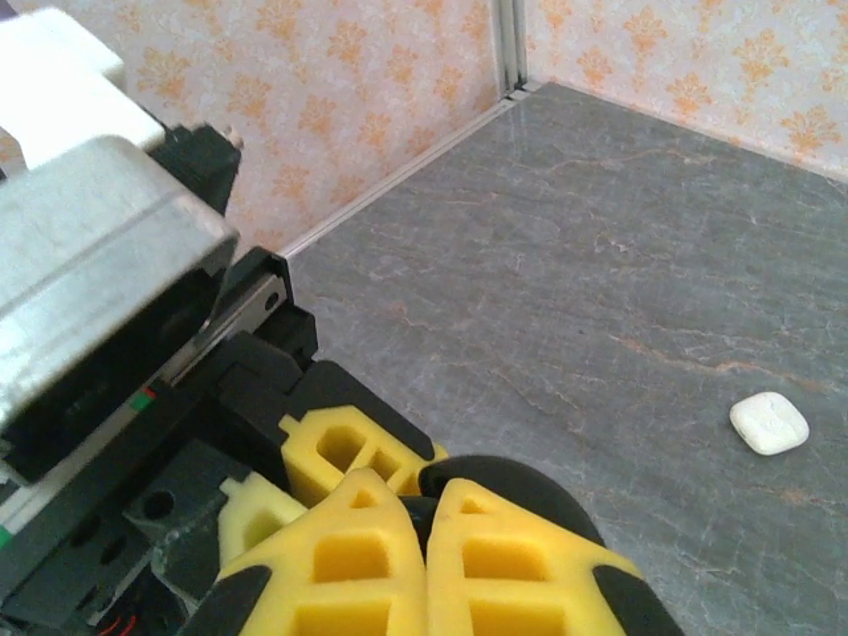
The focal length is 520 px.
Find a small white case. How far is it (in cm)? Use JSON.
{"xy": [769, 424], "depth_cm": 39.0}
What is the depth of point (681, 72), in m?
0.63
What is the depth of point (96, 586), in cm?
10.1
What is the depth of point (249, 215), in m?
0.69
